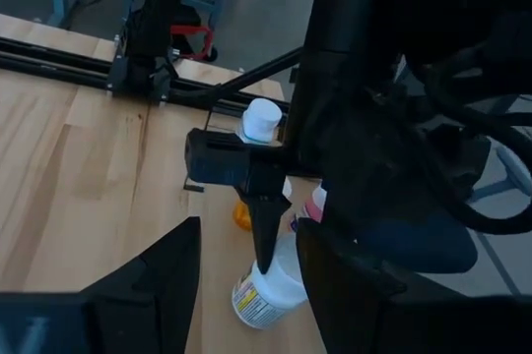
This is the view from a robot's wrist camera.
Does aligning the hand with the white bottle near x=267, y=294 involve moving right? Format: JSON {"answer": true}
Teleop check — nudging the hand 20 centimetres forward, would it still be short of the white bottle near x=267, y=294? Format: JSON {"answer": false}
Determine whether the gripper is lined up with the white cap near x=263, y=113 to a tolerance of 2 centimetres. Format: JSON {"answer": false}
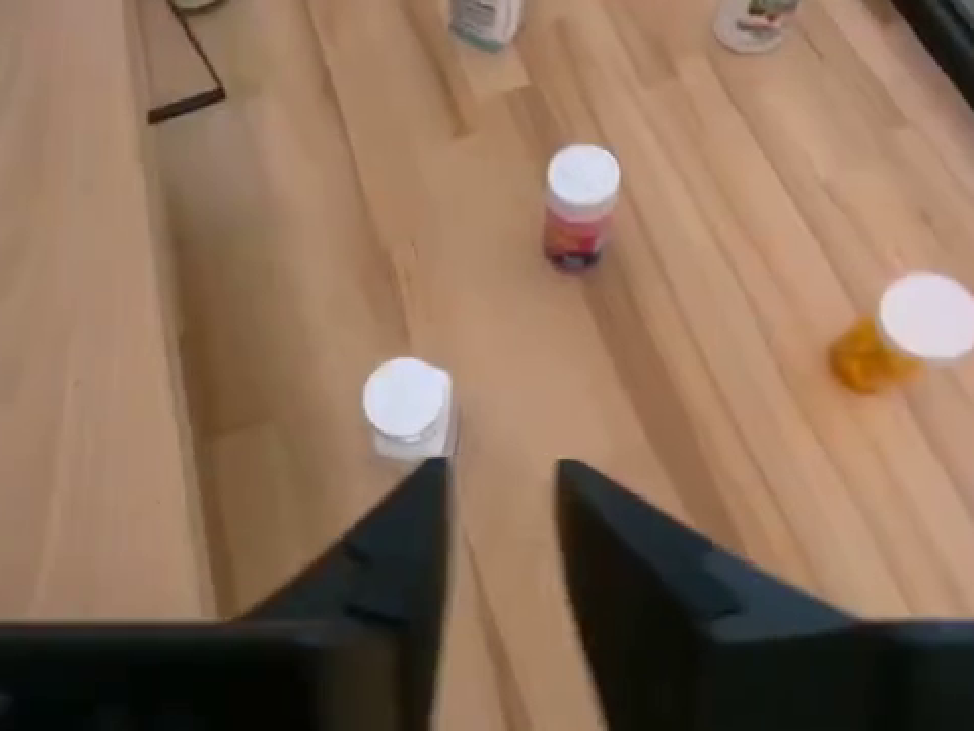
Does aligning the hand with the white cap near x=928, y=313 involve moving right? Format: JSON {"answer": true}
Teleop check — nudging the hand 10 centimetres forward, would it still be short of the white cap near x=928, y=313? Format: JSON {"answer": true}
